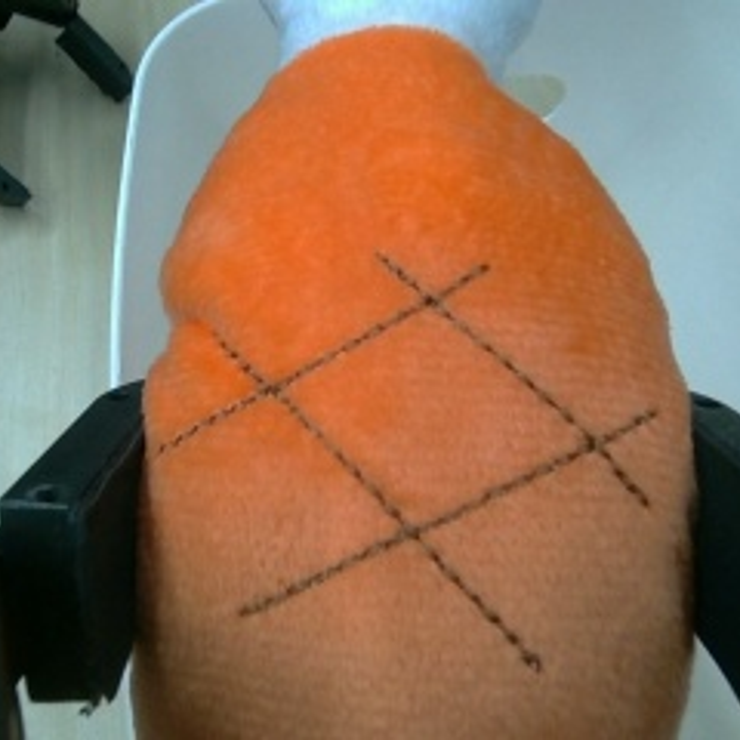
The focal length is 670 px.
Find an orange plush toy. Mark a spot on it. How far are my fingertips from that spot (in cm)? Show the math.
Where the fingertips would meet: pixel (388, 408), depth ≈ 11.2 cm
Orange plush toy: pixel (414, 516), depth ≈ 6.6 cm
Ahead = object depth − fingertip depth = 6.6 − 11.2 = -4.6 cm
Right of the fingertips ≈ -0.1 cm
Down from the fingertips ≈ 0.8 cm
Distance = √(ahead² + right² + down²) = √((-4.6)² + (-0.1)² + 0.8²) = 4.7 cm
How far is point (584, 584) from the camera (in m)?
0.066
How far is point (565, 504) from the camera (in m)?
0.067
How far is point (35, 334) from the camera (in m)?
0.304
